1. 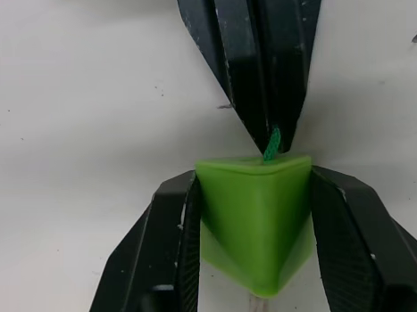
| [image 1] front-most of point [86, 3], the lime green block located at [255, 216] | The lime green block located at [255, 216]. |
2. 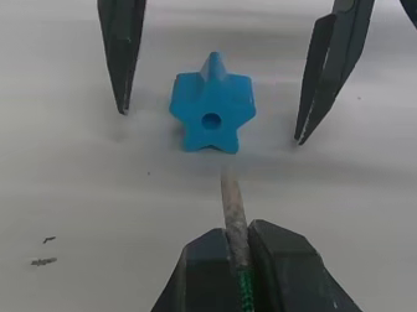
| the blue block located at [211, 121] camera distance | 194 mm. |
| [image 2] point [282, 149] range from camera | 201 mm. |
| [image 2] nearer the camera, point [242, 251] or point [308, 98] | Point [242, 251]. |
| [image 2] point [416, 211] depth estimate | 173 mm. |
